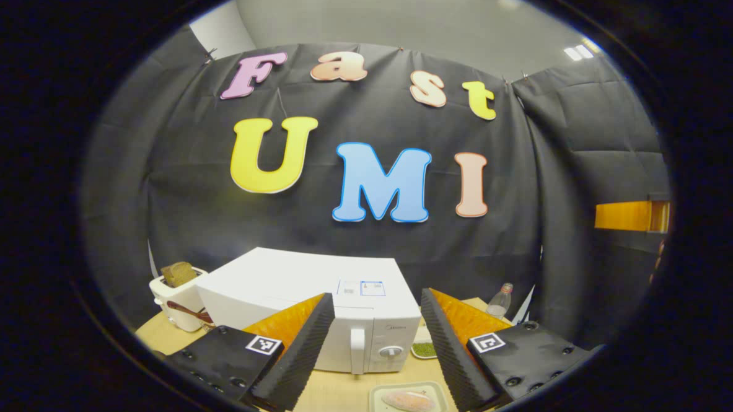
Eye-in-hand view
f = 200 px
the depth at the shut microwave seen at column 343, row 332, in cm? Roughly 26 cm.
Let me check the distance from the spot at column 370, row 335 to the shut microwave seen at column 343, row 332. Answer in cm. It comes to 5 cm.
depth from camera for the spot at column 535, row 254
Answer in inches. About 29 in.
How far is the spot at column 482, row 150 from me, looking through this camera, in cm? Maybe 77 cm.
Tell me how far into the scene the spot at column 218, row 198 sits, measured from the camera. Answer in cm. About 60 cm.
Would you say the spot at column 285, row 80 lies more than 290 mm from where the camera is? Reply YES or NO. YES.
